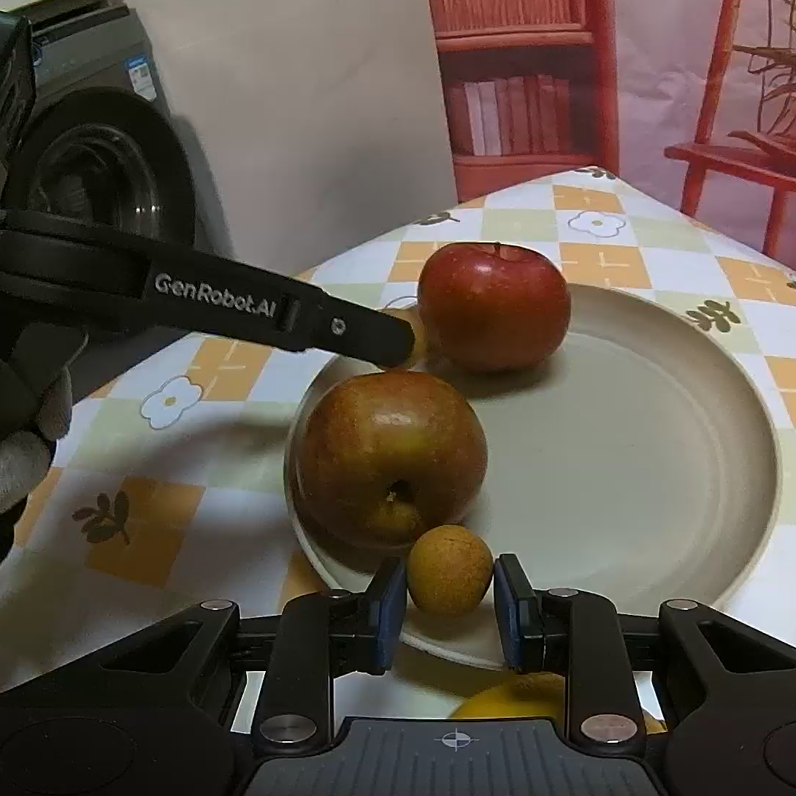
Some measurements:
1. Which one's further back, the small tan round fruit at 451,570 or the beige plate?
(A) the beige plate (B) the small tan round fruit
(A) the beige plate
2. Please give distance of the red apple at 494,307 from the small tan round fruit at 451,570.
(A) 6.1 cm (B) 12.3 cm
(B) 12.3 cm
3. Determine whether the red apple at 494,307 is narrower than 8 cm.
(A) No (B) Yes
(B) Yes
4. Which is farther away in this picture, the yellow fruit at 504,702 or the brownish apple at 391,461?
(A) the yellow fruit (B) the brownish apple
(B) the brownish apple
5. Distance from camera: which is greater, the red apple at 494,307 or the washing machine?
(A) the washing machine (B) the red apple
(A) the washing machine
